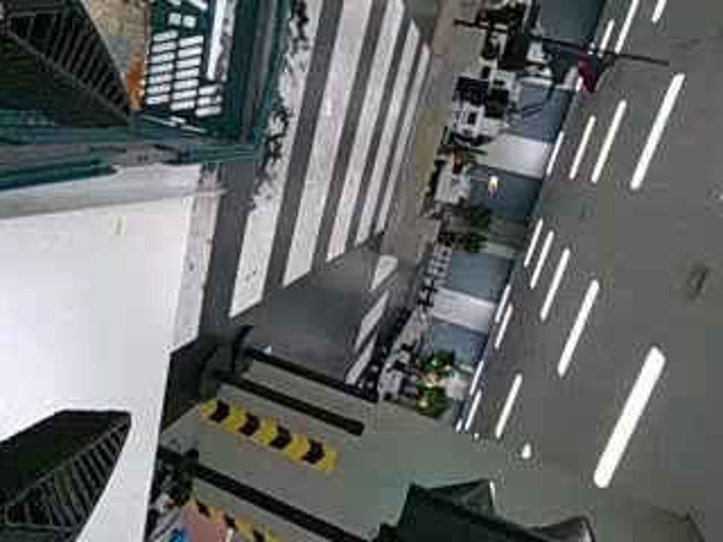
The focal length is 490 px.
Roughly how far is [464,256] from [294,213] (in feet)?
37.389

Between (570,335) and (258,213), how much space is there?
5.082m

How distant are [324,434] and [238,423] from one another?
19.00 inches

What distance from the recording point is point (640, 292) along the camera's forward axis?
472.2cm

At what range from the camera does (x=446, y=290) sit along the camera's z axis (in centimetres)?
1418.2

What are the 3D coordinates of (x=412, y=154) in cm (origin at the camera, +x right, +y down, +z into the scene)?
(67.5, -158.7, 676.0)

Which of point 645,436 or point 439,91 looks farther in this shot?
point 439,91

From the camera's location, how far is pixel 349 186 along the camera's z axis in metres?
4.252

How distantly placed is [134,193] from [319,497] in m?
2.535

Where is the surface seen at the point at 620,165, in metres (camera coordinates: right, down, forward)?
(3.465, -1.421, 6.909)

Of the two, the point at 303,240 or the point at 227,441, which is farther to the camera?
the point at 303,240

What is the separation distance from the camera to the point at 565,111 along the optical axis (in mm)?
13269

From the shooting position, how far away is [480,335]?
46.234 ft

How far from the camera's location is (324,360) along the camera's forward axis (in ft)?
18.100

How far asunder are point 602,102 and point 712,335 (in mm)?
7473

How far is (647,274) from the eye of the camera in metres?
4.698

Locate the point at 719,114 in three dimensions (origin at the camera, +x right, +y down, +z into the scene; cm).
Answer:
(294.9, -130.4, 430.9)

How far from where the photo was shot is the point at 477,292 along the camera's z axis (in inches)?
552.52

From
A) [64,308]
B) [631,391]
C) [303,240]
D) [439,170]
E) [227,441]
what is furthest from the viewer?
[439,170]

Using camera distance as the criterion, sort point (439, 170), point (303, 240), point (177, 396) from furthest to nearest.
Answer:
point (439, 170)
point (303, 240)
point (177, 396)

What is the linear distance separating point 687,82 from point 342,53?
4136 millimetres

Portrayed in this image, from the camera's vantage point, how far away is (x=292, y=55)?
2471mm
